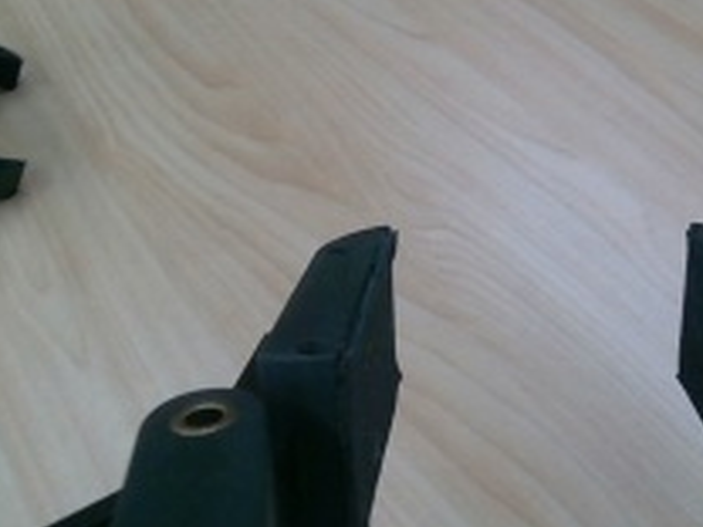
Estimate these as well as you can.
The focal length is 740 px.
<question>pixel (691, 106) or pixel (288, 359) nearer to camera
Answer in a sentence.</question>
<answer>Pixel (288, 359) is the nearer one.</answer>
<question>Compute the depth of pixel (616, 201) in camera coordinates. No need to be exact. Tell me briefly.</question>
<answer>Estimated at 12 in.</answer>
<question>how far away is pixel (579, 133) from the camera in this shot
No need to be exact. Answer in a sentence.</question>
<answer>I'd say 13 in.</answer>
<question>distance camera pixel (55, 11)
No need to be exact. Tell me briefly.</question>
<answer>Estimated at 19 in.</answer>
